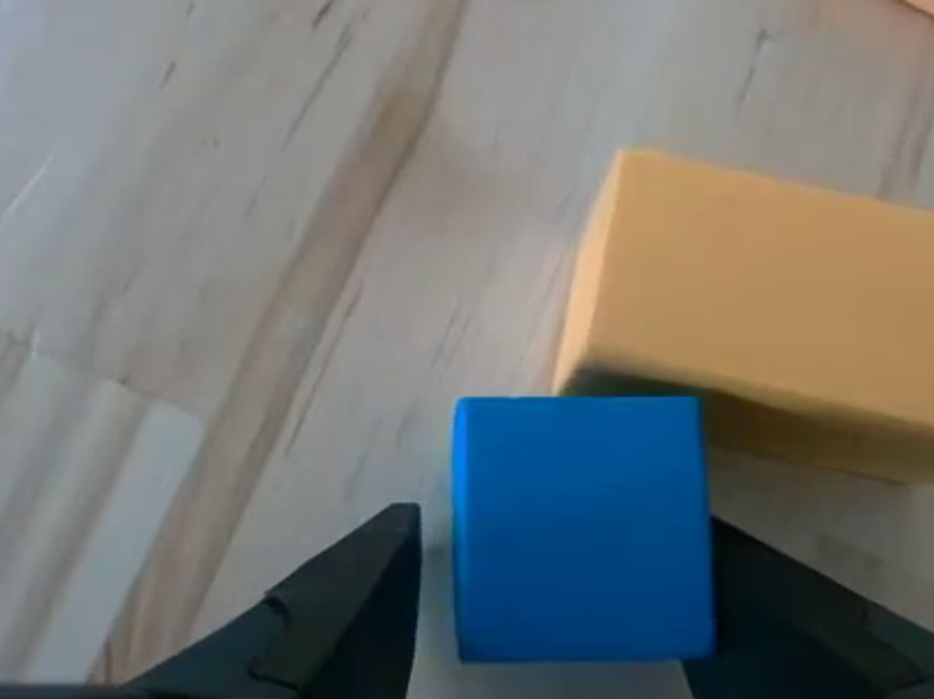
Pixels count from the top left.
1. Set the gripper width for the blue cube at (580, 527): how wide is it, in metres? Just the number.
0.029
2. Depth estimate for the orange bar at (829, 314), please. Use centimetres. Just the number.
9.1
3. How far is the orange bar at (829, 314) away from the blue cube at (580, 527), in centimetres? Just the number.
4.0
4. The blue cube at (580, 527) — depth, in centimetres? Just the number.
8.5
